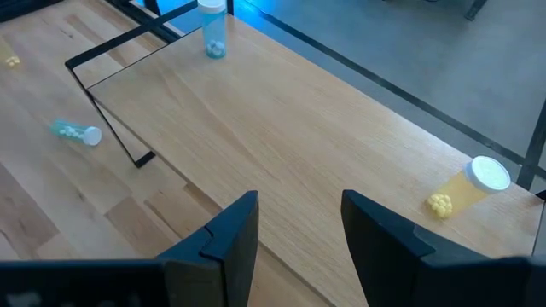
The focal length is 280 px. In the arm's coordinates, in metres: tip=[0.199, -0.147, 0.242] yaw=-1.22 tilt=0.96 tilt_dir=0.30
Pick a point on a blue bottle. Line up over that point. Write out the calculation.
Blue bottle: at (217, 22)
Where the gripper would land: (282, 265)
Gap right in the picture ≈ -0.070 m
Gap up in the picture ≈ 0.222 m
Picture right, in the arm's axes = (cos(yaw), sin(yaw)) = (cos(-1.22), sin(-1.22)) = (0.344, -0.939)
Picture up, in the arm's axes = (-sin(yaw), cos(yaw)) = (0.939, 0.344)
Move = gap right × picture right + gap up × picture up = -0.070 × (0.344, -0.939) + 0.222 × (0.939, 0.344) = (0.184, 0.142) m
New position = tip + move = (0.199, -0.147) + (0.184, 0.142) = (0.383, -0.005) m
Length of the move = √(0.184² + 0.142²) = 0.232 m
Lined up before moving (within 0.02 m)? 0.232 ≥ 0.02, so no
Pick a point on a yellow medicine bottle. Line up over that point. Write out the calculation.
Yellow medicine bottle: at (482, 179)
Where the gripper would land: (282, 265)
Gap right in the picture ≈ 0.130 m
Gap up in the picture ≈ 0.043 m
Picture right, in the arm's axes = (cos(yaw), sin(yaw)) = (cos(-1.22), sin(-1.22)) = (0.344, -0.939)
Picture up, in the arm's axes = (-sin(yaw), cos(yaw)) = (0.939, 0.344)
Move = gap right × picture right + gap up × picture up = 0.130 × (0.344, -0.939) + 0.043 × (0.939, 0.344) = (0.085, -0.107) m
New position = tip + move = (0.199, -0.147) + (0.085, -0.107) = (0.284, -0.254) m
Length of the move = √(0.085² + (-0.107)²) = 0.137 m
Lined up before moving (within 0.02 m)? 0.137 ≥ 0.02, so no
